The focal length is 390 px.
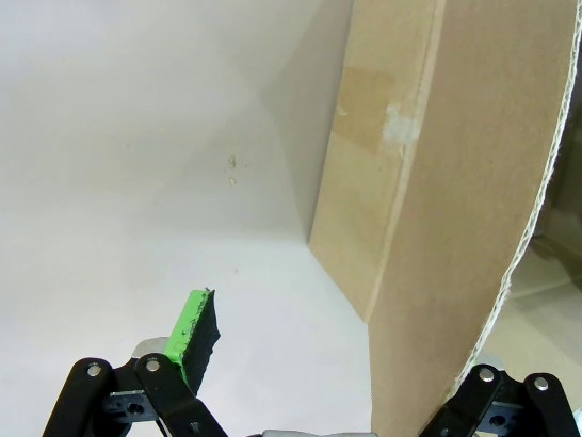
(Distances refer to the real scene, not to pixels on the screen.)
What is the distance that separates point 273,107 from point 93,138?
0.13 metres

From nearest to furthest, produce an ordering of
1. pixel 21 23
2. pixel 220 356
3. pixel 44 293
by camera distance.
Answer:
pixel 21 23, pixel 44 293, pixel 220 356

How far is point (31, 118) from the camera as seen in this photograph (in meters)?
0.21

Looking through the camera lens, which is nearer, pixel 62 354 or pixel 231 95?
pixel 231 95

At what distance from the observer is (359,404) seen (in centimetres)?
46.6

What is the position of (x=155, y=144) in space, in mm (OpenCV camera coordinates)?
(-92, -50, 248)

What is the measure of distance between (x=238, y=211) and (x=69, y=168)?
128 mm

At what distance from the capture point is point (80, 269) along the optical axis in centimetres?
26.5

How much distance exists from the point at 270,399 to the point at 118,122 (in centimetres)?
32.6

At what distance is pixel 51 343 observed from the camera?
281mm

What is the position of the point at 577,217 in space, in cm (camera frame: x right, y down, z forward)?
(34.1, 0.1, 37.4)

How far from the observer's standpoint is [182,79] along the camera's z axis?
235 millimetres

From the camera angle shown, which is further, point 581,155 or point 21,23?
point 581,155

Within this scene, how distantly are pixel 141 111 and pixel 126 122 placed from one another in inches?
0.49

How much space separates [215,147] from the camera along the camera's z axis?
0.863ft

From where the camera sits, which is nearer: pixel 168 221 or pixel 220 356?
pixel 168 221

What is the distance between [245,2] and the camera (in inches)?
8.88

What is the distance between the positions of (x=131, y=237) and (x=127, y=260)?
0.068 ft

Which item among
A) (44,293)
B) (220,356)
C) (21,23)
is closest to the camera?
(21,23)

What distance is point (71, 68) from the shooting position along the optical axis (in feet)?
0.68

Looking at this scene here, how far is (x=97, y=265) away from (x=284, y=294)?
0.529ft

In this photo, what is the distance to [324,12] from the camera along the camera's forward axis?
245mm

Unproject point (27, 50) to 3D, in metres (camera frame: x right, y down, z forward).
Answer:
(-0.168, -0.105, 0.189)
